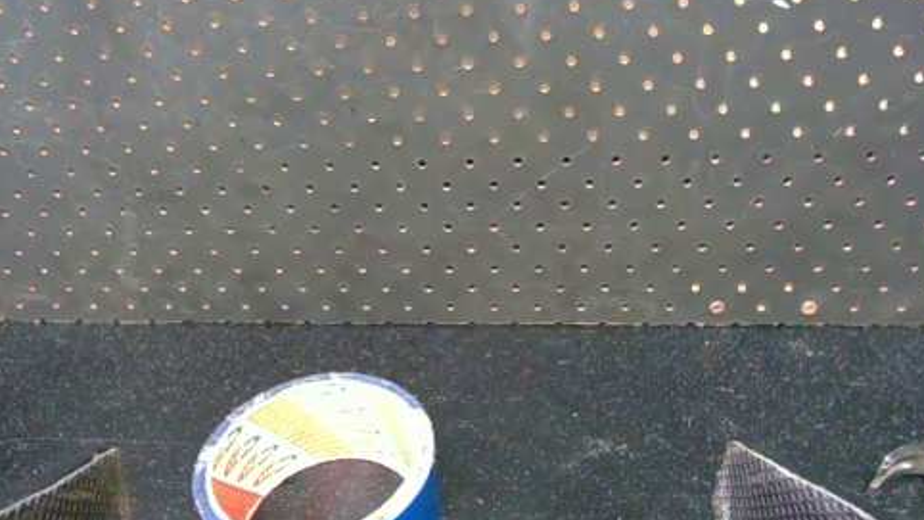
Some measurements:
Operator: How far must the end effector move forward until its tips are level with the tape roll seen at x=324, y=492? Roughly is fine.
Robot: Roughly 0.13 m.
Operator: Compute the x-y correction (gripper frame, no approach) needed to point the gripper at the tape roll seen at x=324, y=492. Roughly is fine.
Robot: 0.05 m to the left, then 0.15 m down.
